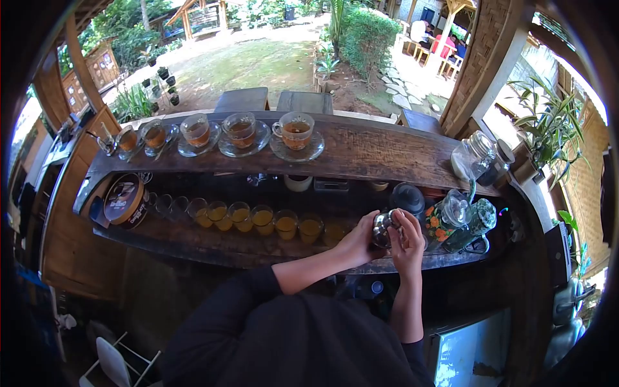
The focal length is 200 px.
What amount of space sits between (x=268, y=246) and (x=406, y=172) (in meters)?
0.427

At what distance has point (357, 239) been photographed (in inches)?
15.28

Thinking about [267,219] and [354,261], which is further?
[267,219]

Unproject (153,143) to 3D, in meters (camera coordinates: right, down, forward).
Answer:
(-0.464, -0.161, 0.424)

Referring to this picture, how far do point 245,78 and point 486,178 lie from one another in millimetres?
4024

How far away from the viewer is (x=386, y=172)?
48.7cm

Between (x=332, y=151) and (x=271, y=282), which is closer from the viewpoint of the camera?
(x=271, y=282)

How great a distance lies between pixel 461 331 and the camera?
16.79 inches

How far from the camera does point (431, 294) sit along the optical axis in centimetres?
94.9

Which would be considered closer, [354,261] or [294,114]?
[354,261]

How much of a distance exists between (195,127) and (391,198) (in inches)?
22.59

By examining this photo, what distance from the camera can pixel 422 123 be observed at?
105.4cm

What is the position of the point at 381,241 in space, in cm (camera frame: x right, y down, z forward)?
(14.8, 9.0, 40.0)

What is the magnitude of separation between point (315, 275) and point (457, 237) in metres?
0.472

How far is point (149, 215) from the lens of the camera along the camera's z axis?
1.648ft

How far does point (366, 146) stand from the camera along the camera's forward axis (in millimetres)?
525

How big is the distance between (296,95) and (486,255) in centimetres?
127.9

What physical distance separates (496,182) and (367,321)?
0.677 meters

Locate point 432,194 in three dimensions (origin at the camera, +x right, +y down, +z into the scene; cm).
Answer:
(46.0, -1.8, 66.3)

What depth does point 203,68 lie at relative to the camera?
3698 millimetres

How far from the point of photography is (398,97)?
2536mm
